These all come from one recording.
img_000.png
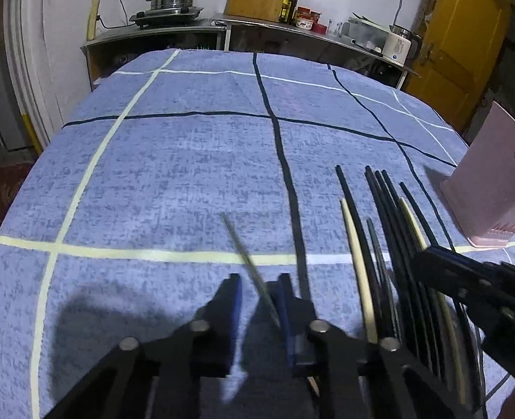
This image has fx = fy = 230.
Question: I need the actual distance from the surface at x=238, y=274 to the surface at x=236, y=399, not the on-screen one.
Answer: ~2.6 inches

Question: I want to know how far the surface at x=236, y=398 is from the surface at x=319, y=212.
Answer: ~5.2 inches

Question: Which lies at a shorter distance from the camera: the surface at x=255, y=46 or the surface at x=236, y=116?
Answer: The surface at x=236, y=116

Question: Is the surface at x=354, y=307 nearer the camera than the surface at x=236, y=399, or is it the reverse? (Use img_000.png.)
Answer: The surface at x=236, y=399

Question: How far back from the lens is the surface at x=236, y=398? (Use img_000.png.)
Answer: ~3.3 inches

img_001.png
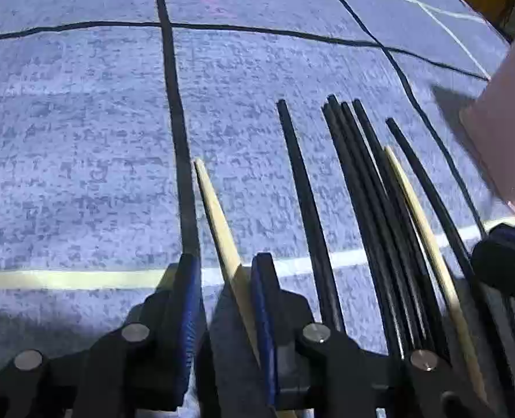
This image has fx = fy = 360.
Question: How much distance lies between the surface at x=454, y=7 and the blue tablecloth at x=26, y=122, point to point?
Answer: ~22.0 inches

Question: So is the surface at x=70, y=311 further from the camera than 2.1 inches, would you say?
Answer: Yes

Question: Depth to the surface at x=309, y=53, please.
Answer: ~8.6 inches

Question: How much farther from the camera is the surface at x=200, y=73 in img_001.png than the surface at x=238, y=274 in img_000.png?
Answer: 2.5 inches

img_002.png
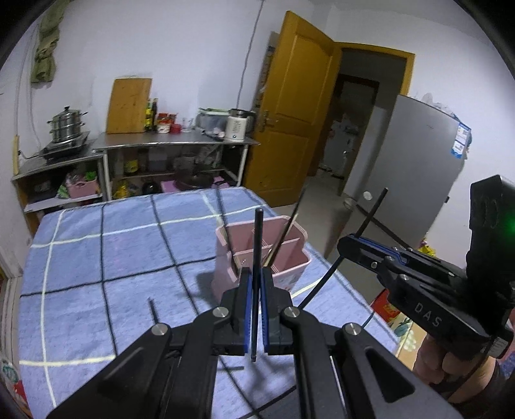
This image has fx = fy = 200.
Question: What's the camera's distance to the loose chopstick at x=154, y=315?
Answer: ~11.1 inches

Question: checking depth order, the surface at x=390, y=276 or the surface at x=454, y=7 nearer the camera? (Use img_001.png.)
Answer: The surface at x=390, y=276

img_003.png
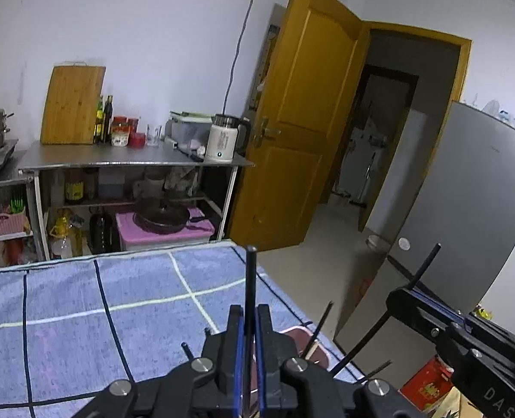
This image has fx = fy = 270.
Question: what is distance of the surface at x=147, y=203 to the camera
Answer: ~55.1 inches

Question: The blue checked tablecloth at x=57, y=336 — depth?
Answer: ~11.5 inches

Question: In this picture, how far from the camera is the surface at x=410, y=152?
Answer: ~97.6 inches

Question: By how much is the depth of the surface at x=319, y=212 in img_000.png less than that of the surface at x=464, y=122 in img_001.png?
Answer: 2.6 inches

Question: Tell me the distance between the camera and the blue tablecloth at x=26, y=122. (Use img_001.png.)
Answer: ~5.3 inches

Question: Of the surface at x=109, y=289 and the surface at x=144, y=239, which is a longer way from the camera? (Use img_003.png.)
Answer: The surface at x=144, y=239

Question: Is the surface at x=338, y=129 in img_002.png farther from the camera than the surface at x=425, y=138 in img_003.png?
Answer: Yes

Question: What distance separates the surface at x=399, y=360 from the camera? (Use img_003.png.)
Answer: ~39.6 inches

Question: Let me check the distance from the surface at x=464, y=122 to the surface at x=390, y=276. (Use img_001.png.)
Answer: ~6.3 inches

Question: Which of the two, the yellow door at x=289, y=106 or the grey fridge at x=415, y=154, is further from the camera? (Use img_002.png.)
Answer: The yellow door

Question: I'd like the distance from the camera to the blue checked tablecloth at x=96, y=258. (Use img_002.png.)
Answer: ~12.9 inches

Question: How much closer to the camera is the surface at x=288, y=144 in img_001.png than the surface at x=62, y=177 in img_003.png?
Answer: 37.3 inches

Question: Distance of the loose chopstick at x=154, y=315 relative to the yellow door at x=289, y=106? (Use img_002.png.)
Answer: ~68.2 inches

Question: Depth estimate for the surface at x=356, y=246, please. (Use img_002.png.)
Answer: ~5.7 inches

